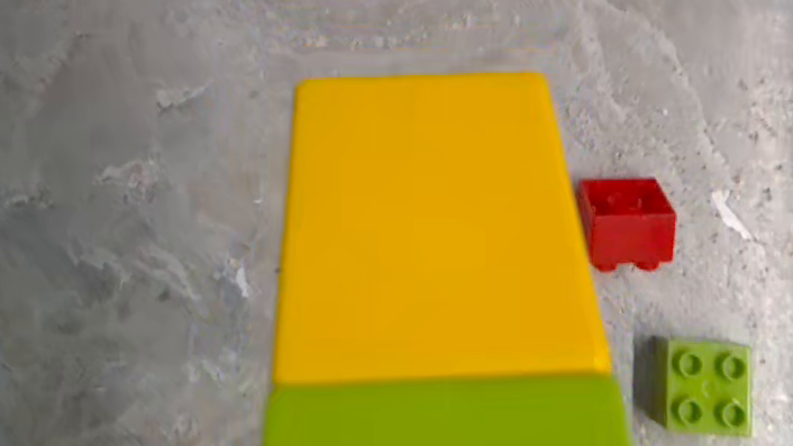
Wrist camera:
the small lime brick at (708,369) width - 0.032 metres
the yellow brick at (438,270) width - 0.031 metres
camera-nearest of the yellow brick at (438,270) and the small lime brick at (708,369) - The yellow brick
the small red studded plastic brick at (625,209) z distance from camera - 0.291 metres
